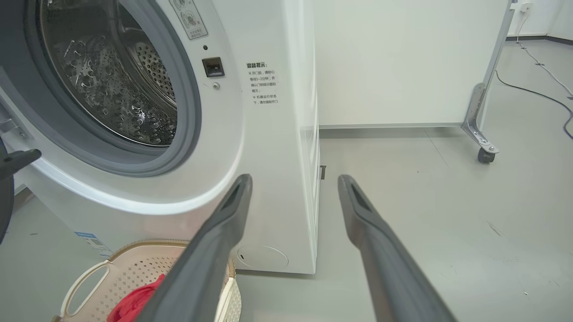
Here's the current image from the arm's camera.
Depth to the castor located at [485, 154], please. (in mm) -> About 673 mm.
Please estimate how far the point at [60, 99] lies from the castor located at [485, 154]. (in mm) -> About 1059 mm.
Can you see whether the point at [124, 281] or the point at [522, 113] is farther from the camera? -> The point at [522, 113].
